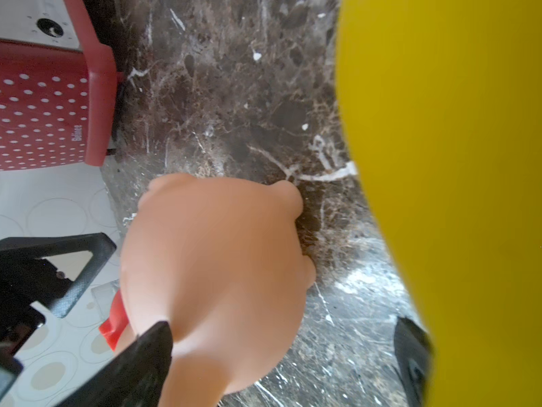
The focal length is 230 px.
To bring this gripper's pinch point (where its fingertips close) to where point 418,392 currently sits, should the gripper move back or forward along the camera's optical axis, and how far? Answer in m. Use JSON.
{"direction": "back", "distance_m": 0.017}

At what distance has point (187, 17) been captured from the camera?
19.0 cm

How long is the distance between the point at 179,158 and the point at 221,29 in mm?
139

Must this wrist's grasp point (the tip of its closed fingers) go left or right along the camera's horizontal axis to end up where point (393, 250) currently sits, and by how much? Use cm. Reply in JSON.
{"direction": "right", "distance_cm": 6.1}

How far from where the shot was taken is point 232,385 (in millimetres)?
107

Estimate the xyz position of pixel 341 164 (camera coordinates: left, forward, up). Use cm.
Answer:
(-4.1, 12.8, 2.1)

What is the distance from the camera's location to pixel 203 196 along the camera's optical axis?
0.369 ft

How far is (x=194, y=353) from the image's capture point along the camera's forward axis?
0.320 feet

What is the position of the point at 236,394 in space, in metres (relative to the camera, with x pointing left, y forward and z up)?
(0.049, 0.332, -0.256)

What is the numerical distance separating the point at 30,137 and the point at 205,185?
36.2cm

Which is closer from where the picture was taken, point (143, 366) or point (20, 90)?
point (143, 366)

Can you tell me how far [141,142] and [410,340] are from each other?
36.4 cm

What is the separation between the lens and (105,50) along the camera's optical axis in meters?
0.271

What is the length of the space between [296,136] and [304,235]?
64 millimetres

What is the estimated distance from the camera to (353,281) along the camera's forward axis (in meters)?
0.143

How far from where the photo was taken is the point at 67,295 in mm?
181

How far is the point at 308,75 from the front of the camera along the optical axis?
0.423ft

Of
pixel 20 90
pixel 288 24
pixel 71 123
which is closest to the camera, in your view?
pixel 288 24

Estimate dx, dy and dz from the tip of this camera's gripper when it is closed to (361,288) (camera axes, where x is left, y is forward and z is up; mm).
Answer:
(-52, 44, 1)

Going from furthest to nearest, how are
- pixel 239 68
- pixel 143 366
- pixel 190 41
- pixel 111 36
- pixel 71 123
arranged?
pixel 71 123
pixel 111 36
pixel 190 41
pixel 239 68
pixel 143 366

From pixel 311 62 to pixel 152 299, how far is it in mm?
136

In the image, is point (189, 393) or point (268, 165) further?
point (268, 165)

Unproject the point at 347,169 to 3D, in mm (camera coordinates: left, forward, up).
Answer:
(-44, 127, 18)

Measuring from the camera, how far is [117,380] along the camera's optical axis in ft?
0.224

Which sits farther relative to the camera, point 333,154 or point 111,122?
point 111,122

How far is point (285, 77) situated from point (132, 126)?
0.287 metres

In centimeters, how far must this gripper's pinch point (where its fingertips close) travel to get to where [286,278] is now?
2.4
